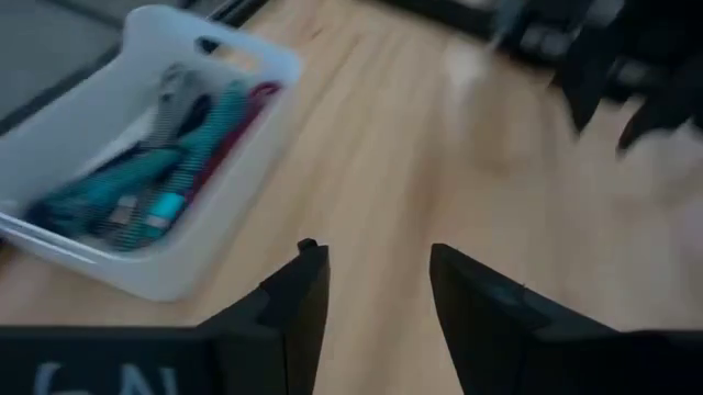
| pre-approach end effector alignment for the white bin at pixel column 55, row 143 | left 8.3 inches and up 0.4 inches |
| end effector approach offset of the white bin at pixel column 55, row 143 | 5.4 inches |
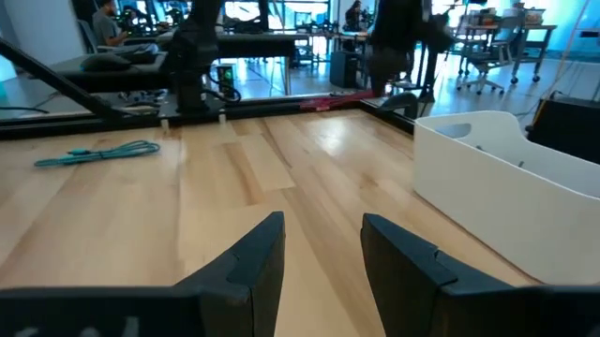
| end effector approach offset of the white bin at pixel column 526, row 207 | 4.3 inches |
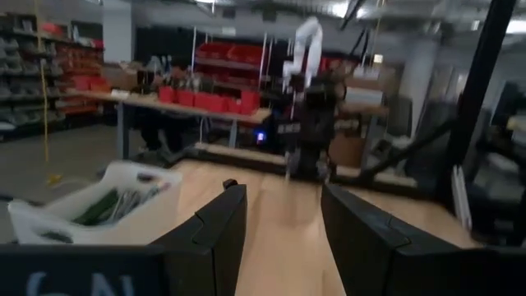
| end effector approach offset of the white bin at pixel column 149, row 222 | 8.8 inches |
